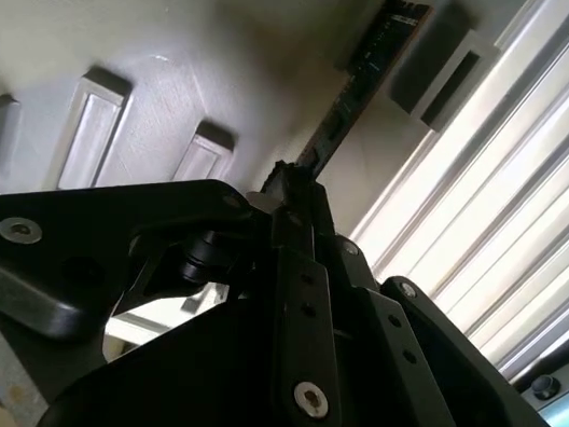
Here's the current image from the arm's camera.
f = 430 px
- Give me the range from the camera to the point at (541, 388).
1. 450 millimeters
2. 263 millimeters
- 2
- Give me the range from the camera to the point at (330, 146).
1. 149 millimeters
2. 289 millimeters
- 1
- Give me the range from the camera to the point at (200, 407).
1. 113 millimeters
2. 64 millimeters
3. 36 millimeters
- 2
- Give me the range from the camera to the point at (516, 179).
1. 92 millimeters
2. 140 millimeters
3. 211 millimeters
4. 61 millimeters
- 3
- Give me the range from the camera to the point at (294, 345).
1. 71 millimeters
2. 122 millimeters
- 1
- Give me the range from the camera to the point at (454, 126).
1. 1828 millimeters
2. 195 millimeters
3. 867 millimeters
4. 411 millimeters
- 2
